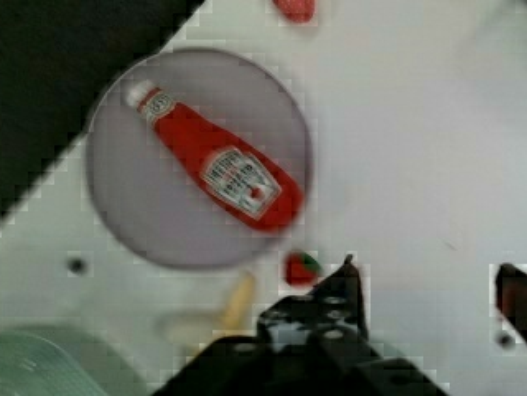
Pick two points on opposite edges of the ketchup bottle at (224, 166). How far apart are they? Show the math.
Real span ~ 19.7 cm
Edges: (128, 95), (293, 218)
Span in the image = sqrt((293 - 128)**2 + (218 - 95)**2) = 206 px
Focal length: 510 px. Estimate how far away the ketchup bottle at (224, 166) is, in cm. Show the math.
Depth = focal length * real span / span in the image = 510 * 19.7 / 206 = 48.8 cm
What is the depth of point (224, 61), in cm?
50.0
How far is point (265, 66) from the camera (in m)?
0.499
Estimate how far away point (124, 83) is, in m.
0.494
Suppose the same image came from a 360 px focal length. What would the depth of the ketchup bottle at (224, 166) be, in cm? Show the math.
Depth = focal length * real span / span in the image = 360 * 19.7 / 206 = 34.4 cm
